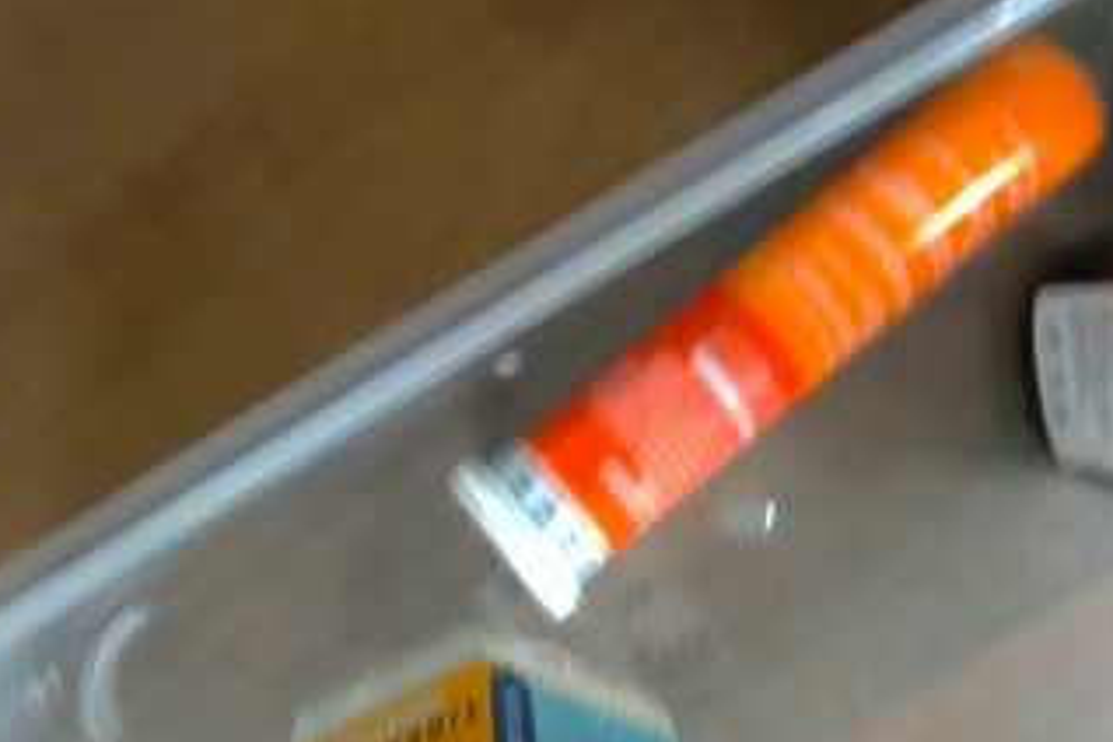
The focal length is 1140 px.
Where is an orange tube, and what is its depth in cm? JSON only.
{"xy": [565, 495], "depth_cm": 20.4}
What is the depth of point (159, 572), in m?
0.238
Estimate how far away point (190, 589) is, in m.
0.238
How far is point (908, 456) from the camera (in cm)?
24.5
